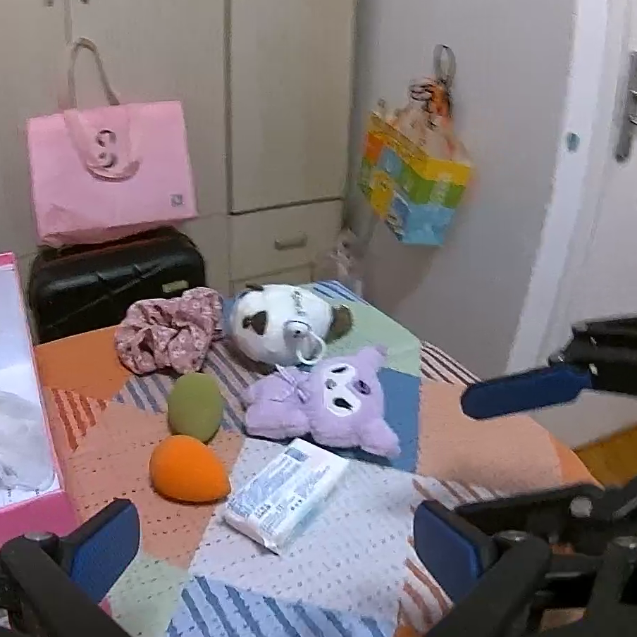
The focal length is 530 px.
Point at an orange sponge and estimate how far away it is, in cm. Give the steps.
Location: (187, 473)
Endpoints: (149, 469), (224, 469)
Apparent size = 224 - 149 = 75 px
Real size ≈ 4.7 cm
Depth = focal length * real size / apparent size = 530 * 4.7 / 75 = 33.2 cm
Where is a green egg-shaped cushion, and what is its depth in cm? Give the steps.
Location: (194, 406)
Endpoints: (168, 397), (222, 413)
Apparent size = sqrt((222 - 168)^2 + (413 - 397)^2) = 56 px
Real size ≈ 4.0 cm
Depth = focal length * real size / apparent size = 530 * 4.0 / 56 = 37.9 cm
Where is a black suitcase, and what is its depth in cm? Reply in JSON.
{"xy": [81, 288], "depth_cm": 92.2}
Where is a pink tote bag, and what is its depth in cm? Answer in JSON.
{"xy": [112, 170], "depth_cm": 92.2}
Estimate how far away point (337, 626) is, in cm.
25.8
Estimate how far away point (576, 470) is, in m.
0.359
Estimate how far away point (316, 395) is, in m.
0.370
